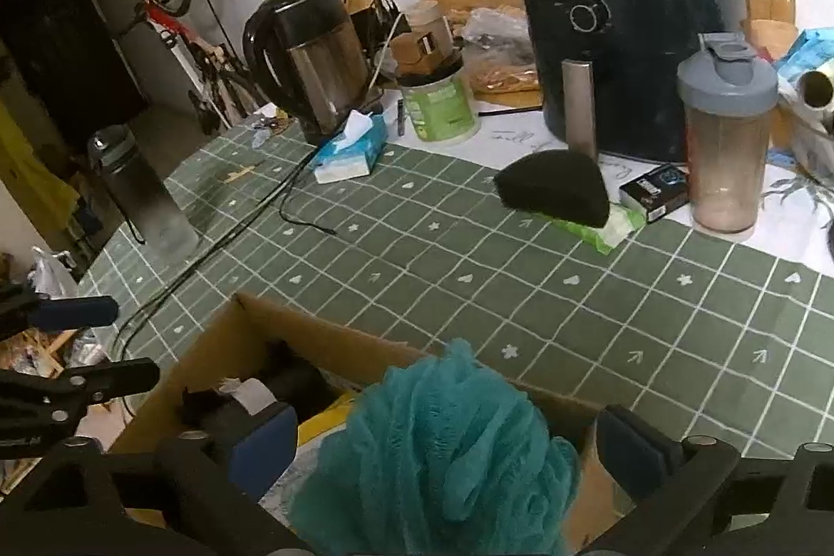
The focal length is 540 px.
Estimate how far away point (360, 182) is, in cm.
71.7
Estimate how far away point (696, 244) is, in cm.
47.3
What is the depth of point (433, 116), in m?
0.693
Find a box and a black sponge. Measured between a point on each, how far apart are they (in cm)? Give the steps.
Box: at (232, 345), depth ≈ 33.6 cm
Black sponge: at (561, 184), depth ≈ 49.9 cm
Offset across the image ≈ 28.6 cm
Depth offset = 49.9 - 33.6 = 16.3 cm
Distance = √(offset across the image² + depth offset²) = √(28.6² + 16.3²) = 32.9 cm
